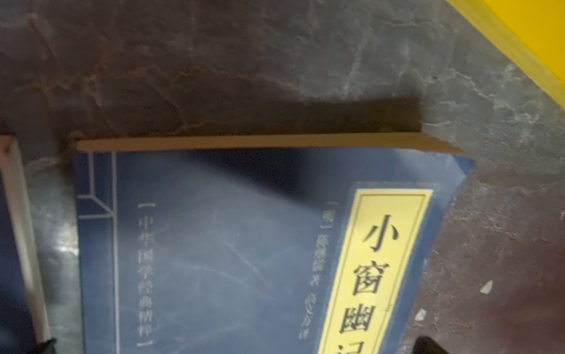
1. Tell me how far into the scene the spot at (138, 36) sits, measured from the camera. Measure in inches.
About 3.4 in from the camera.
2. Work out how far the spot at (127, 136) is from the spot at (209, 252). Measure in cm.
About 4.2 cm, straight-line.
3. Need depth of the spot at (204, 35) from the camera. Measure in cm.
Close to 9.6 cm.
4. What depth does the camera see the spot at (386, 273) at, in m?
Roughly 0.149 m.
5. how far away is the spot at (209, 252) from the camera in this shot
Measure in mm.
Roughly 111 mm.
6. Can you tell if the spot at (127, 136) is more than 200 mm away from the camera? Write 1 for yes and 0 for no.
0
